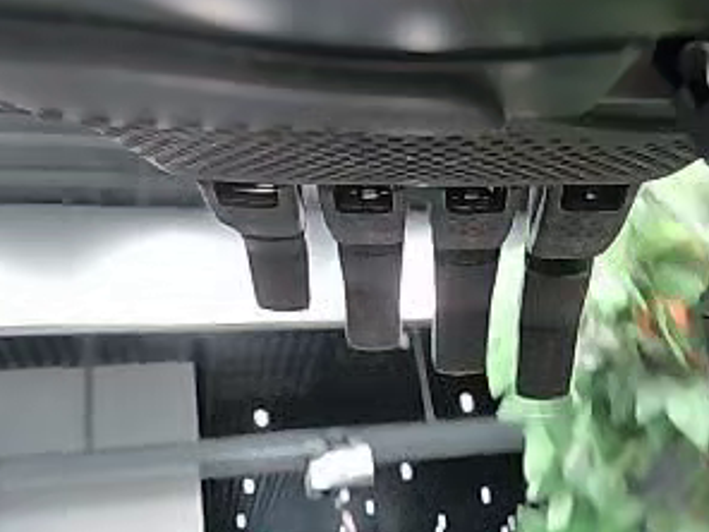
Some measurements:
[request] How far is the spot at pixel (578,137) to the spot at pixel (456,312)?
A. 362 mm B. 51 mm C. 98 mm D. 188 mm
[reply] C
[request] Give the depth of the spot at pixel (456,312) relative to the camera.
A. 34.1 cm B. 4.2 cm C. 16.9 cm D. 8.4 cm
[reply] C
